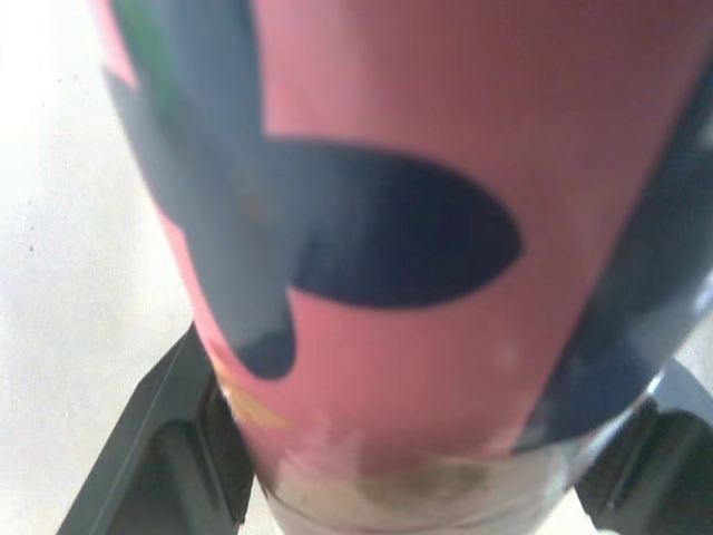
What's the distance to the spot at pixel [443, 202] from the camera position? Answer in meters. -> Close to 0.042 meters.
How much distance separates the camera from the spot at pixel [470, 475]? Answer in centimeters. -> That's 6.3 centimeters.
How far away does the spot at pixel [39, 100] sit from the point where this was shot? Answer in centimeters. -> 17.6 centimeters from the camera.
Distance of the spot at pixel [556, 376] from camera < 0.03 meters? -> no
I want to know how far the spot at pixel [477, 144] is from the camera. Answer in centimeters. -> It's roughly 3.9 centimeters from the lens.
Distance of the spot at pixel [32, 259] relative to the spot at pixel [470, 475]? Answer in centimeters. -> About 17.1 centimeters apart.
